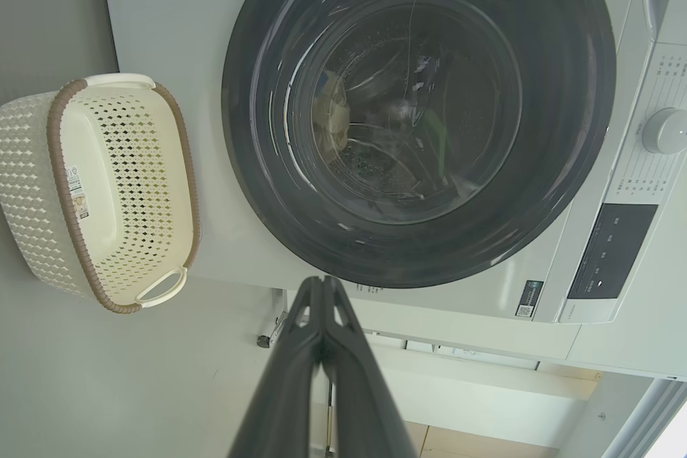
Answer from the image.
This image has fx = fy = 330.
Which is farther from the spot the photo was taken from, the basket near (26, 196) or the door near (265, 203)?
door
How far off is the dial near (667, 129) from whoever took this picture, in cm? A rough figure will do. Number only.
37
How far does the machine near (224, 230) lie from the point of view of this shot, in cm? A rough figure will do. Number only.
55
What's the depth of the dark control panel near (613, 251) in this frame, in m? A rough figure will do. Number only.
0.45
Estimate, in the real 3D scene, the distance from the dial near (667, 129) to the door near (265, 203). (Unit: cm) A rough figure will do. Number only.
51
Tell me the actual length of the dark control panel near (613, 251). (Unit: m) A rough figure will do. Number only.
0.14
